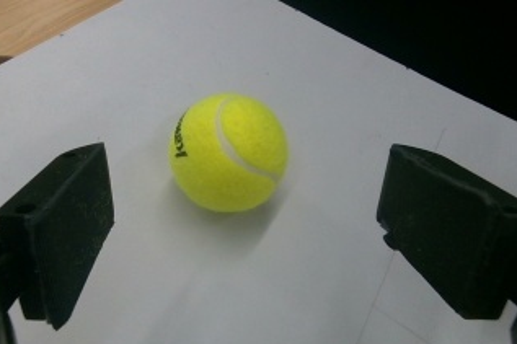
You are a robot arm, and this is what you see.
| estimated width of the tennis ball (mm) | 62 |
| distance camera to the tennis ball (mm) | 172 |
